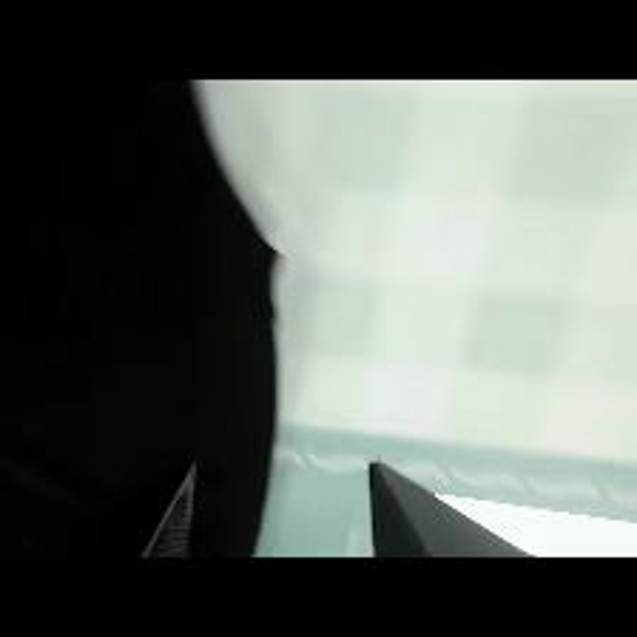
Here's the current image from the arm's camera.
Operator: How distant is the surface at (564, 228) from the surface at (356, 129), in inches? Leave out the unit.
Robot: 3.7
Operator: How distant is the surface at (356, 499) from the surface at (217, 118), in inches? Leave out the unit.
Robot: 7.9
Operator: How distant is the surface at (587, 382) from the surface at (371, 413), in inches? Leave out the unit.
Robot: 3.9
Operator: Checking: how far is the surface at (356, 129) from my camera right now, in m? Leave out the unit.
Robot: 0.260
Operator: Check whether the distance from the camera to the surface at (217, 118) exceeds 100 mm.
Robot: Yes
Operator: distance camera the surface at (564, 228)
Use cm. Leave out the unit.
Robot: 26.4
